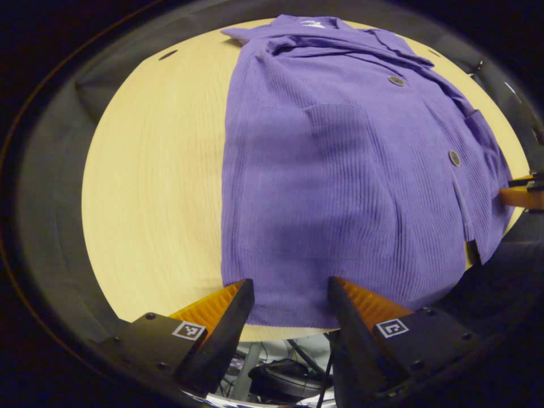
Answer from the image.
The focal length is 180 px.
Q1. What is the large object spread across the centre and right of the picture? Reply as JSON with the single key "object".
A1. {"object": "shirt"}

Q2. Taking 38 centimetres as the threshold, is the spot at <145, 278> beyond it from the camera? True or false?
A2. False.

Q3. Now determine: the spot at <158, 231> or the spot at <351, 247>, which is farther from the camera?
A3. The spot at <158, 231> is more distant.

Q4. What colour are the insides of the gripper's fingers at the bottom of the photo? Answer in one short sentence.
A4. The insides of the gripper's fingers are orange.

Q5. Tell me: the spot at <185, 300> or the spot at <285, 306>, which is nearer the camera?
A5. The spot at <285, 306>, it seems.

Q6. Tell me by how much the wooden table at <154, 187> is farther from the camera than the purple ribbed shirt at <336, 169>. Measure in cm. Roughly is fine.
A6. The wooden table at <154, 187> is 3 centimetres farther back.

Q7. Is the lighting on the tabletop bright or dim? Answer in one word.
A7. Bright

